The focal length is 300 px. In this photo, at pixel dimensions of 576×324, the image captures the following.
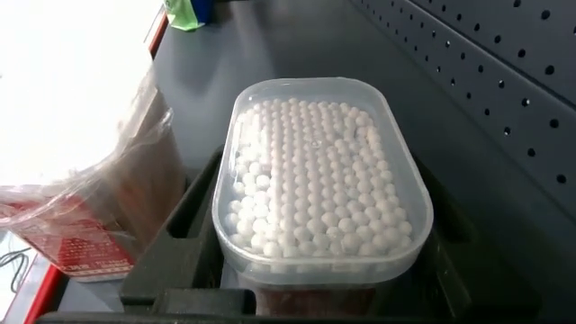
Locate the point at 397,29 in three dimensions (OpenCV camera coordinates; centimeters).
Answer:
(13.6, -16.4, 36.8)

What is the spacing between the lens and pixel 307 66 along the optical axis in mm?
343

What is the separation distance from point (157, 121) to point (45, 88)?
53 mm

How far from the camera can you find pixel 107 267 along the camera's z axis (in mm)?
151

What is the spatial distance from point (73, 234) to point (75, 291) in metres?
0.06

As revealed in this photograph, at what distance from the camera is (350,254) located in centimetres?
8.5

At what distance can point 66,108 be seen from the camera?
127mm

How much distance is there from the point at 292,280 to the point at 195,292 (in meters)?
0.03

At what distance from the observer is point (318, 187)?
0.10 meters

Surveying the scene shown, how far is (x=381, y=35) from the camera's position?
16.13 inches

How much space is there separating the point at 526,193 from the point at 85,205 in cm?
25.7

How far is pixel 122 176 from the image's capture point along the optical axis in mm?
117

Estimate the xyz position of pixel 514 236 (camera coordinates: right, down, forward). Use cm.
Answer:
(14.0, 4.6, 18.3)

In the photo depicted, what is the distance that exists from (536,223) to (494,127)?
84 mm

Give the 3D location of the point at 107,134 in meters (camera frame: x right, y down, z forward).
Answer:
(-0.073, -0.011, 0.119)

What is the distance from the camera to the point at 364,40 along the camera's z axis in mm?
398

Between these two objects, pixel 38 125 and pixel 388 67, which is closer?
pixel 38 125

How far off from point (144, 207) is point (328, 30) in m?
0.38

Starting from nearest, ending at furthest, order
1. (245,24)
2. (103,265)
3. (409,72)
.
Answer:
(103,265) < (409,72) < (245,24)

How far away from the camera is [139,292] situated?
7.3 centimetres

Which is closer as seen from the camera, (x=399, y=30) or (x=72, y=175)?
(x=72, y=175)

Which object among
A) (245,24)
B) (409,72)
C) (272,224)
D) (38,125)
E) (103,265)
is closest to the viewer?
(272,224)

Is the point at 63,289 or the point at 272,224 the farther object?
the point at 63,289
